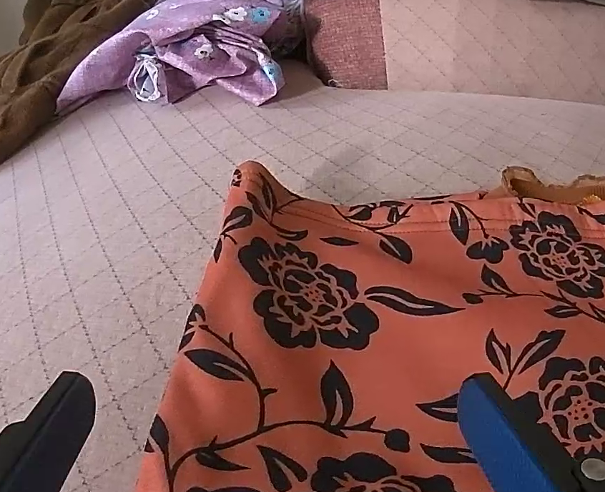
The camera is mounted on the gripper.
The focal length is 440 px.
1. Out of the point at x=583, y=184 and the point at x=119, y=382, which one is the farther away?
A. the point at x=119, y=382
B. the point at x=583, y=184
B
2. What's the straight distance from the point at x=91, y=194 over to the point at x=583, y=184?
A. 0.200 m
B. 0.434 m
B
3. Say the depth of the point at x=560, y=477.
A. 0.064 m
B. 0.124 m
A
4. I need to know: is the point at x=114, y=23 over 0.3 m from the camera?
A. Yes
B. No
A
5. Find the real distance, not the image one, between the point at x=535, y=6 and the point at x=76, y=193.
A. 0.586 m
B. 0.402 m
A
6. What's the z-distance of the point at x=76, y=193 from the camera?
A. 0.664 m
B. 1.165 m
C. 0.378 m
C
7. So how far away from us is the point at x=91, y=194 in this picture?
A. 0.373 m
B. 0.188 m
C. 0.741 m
A
